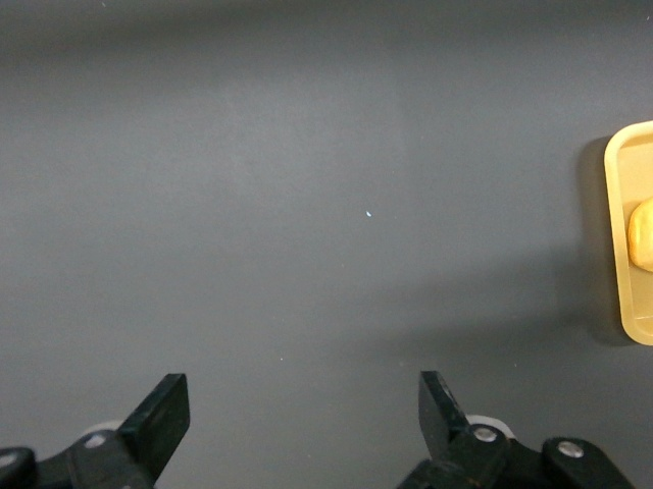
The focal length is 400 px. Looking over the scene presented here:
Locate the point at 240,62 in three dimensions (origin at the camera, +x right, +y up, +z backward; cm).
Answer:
(-11.3, 23.5, -49.5)

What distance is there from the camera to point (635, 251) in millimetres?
462

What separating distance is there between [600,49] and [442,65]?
18.5cm

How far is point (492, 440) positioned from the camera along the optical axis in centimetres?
10.2

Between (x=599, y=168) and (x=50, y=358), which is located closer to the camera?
(x=599, y=168)

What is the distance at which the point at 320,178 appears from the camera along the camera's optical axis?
503 mm

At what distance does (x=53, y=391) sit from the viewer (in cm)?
55.9

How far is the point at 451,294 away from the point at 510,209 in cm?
13.0

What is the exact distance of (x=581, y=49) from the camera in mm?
467

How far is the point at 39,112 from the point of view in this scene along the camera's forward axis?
0.52 meters

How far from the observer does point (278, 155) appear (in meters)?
0.50

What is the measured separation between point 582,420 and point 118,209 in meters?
0.67

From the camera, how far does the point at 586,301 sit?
497 millimetres

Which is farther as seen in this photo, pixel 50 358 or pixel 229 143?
pixel 50 358

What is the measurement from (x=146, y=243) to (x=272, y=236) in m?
0.17

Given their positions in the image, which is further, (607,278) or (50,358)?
(50,358)

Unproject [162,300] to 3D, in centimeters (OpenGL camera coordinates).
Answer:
(-22.6, -6.9, -53.4)

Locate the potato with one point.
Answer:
(643, 234)
